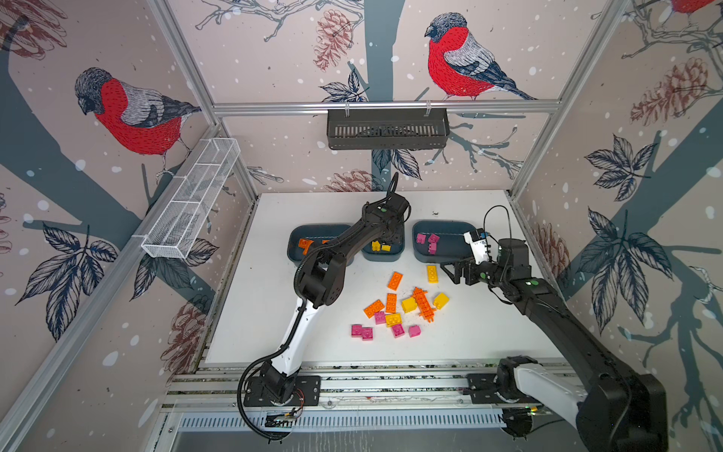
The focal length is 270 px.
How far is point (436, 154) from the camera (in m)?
1.15
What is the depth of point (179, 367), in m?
0.80
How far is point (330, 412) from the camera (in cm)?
71.7
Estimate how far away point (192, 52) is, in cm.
83.9
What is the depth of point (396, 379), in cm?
77.6
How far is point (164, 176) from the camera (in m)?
0.78
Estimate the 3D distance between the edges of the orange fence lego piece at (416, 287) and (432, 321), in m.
0.12
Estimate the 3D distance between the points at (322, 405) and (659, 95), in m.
1.11
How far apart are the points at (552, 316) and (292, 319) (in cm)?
54.2
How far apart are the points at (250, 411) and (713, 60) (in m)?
1.28
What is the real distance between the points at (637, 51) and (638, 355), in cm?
76.3
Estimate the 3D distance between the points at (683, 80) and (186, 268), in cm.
133.4
